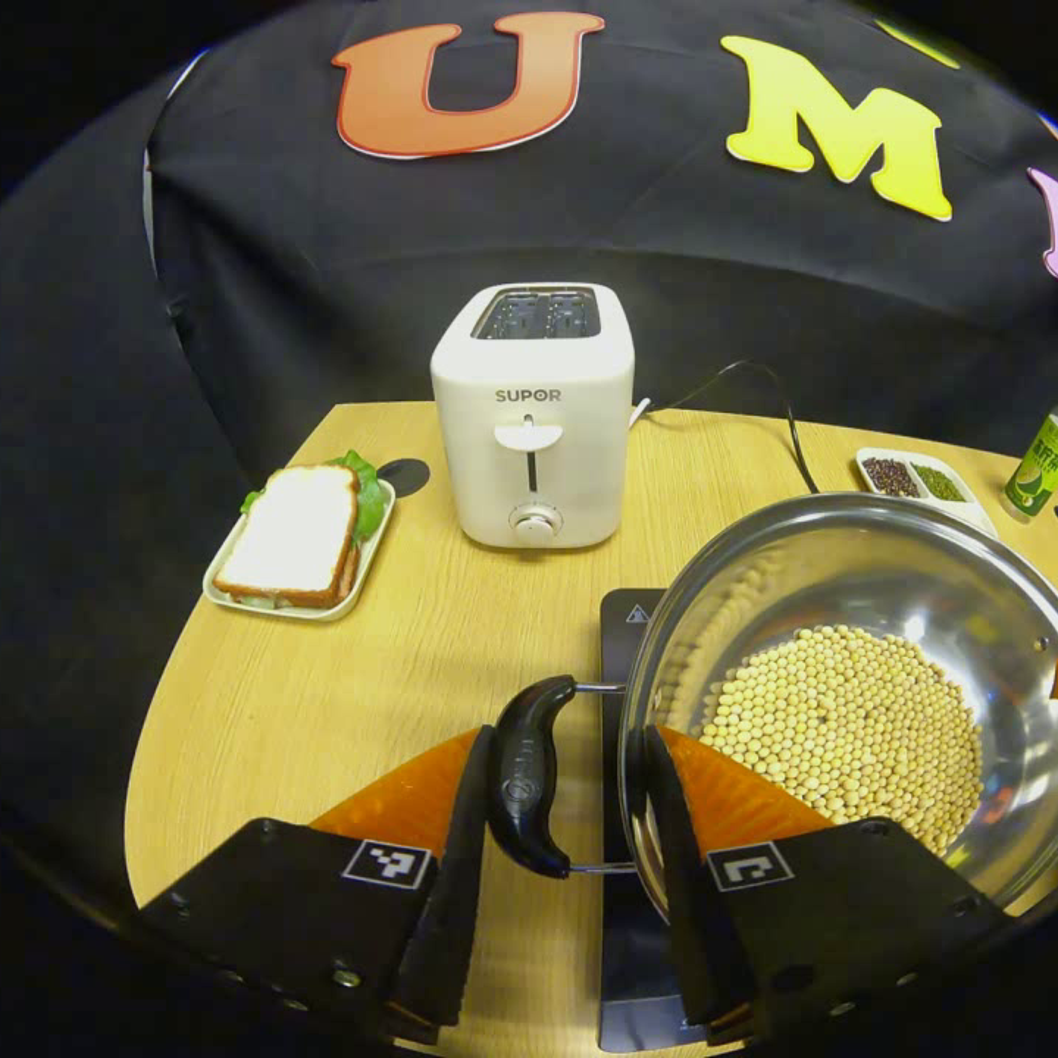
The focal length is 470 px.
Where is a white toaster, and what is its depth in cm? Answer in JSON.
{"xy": [534, 357], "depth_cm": 23.1}
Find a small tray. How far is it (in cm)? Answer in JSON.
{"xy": [266, 607], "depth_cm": 26.1}
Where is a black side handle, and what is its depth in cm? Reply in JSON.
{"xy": [520, 776], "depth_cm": 11.6}
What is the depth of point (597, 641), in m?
0.28
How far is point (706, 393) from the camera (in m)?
0.56
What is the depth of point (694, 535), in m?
0.35
